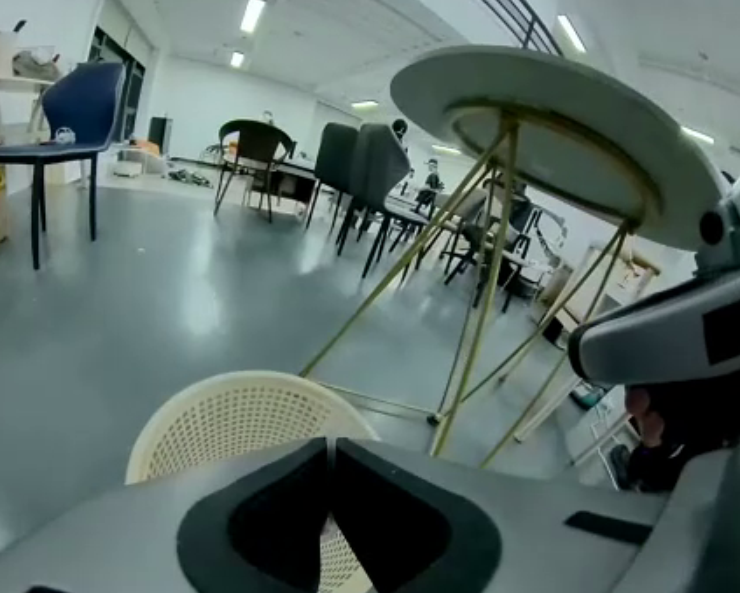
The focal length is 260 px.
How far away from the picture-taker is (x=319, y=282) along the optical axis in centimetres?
135.7

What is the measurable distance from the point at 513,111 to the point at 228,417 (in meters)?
0.506

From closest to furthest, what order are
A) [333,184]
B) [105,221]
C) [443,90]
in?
[443,90] < [105,221] < [333,184]

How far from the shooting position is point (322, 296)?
1.229 m

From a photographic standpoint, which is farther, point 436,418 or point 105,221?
point 105,221

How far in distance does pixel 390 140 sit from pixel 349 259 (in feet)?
2.801

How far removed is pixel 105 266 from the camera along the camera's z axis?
2.442 ft

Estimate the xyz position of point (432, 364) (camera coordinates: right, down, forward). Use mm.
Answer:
(269, 285, 1092)

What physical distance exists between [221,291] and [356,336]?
574 millimetres

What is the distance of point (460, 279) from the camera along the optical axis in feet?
8.977

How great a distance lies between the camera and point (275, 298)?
1.058 meters

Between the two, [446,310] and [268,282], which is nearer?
[268,282]

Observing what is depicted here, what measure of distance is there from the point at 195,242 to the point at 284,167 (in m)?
1.367

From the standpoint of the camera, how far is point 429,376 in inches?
39.47

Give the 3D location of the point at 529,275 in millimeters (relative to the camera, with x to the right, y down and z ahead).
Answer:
(2062, -279, 3240)

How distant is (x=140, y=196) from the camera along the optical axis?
1.573m

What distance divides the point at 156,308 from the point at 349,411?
770 millimetres

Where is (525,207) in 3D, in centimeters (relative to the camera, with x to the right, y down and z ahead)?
(182.2, -103.1, 285.3)

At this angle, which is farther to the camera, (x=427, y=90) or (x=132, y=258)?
(x=132, y=258)

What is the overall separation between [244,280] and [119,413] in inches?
30.20

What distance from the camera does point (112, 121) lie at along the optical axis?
68.9 centimetres

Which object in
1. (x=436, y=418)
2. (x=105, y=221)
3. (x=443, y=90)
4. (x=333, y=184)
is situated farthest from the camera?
(x=333, y=184)

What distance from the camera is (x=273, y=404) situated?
34.3 cm
